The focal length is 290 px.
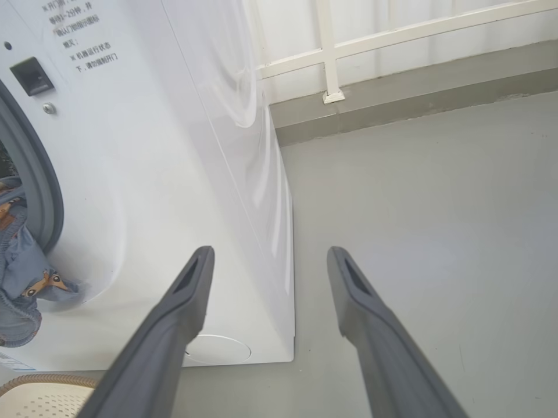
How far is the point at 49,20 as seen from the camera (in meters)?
0.142

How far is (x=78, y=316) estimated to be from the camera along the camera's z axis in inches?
13.56

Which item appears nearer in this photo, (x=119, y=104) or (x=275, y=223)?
(x=119, y=104)

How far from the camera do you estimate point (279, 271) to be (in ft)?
1.341

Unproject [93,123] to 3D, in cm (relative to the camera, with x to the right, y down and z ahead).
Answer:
(-12.4, -5.7, 18.2)

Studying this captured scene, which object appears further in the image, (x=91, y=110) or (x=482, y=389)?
(x=482, y=389)

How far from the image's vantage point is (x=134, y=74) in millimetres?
161

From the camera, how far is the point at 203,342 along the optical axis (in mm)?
375

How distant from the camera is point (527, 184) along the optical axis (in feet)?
2.005

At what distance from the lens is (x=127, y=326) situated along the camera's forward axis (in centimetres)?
35.6

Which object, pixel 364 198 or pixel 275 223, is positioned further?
pixel 364 198

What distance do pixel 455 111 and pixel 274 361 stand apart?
89.5 cm

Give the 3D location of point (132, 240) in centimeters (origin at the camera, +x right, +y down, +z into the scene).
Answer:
(-13.2, 2.9, 25.1)

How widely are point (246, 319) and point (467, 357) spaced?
308 mm

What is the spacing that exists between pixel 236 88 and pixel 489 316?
47.7cm

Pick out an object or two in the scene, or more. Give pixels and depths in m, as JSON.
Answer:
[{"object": "grey rubber gasket", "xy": [28, 162], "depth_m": 0.218}, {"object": "pale railing", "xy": [326, 57], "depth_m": 0.856}]

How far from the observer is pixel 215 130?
9.34 inches

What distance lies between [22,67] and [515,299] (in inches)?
24.94
